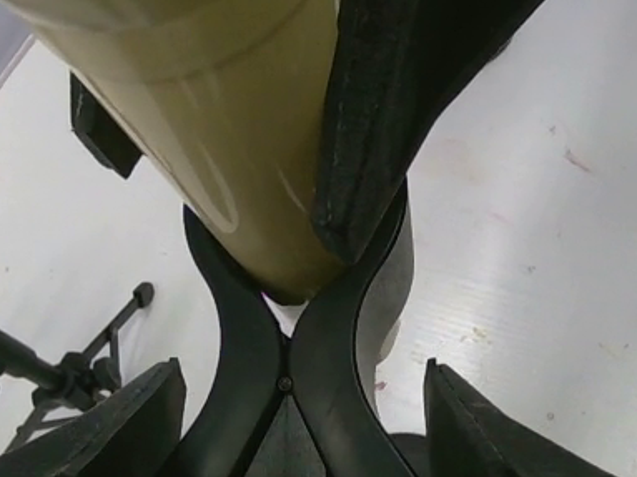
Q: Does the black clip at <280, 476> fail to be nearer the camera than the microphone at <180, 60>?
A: Yes.
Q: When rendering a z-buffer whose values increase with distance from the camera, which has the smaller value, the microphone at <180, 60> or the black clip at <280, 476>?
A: The microphone.
